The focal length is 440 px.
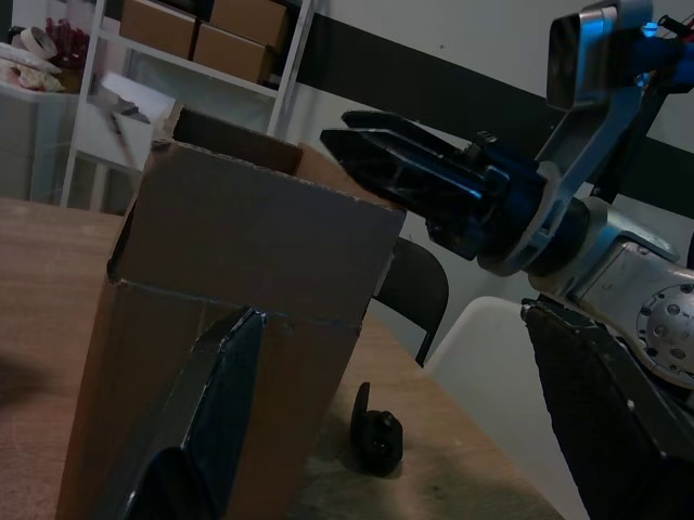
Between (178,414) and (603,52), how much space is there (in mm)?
219

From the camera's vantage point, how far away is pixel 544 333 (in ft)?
0.313

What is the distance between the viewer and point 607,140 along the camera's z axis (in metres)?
0.202

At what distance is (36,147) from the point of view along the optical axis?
3.332ft

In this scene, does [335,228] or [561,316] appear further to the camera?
[335,228]

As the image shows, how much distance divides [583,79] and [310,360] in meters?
0.182

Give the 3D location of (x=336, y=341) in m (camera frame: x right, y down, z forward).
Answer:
(-0.008, 0.042, 0.219)

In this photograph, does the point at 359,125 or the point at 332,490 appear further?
the point at 332,490

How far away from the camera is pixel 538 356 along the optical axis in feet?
0.326

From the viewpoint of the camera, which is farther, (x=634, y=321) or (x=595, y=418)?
(x=634, y=321)

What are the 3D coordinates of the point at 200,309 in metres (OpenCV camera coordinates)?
(-0.062, 0.021, 0.178)

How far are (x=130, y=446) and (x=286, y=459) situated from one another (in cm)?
19.5

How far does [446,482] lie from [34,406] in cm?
31.2

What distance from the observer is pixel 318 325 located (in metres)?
0.209

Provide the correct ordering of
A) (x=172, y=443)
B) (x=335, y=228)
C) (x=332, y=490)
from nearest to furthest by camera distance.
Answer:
(x=172, y=443), (x=335, y=228), (x=332, y=490)

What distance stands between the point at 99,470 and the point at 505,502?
30.7 cm

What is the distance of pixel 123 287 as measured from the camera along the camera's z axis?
0.173 metres

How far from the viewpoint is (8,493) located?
23.7 cm

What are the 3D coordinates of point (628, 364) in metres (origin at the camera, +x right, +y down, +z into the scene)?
(0.047, 0.018, 0.075)

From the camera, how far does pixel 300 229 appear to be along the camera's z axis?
0.184 metres

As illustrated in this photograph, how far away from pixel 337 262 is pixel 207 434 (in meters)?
0.132

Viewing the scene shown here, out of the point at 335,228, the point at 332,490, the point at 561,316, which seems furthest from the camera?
the point at 332,490

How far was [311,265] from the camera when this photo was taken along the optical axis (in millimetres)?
194
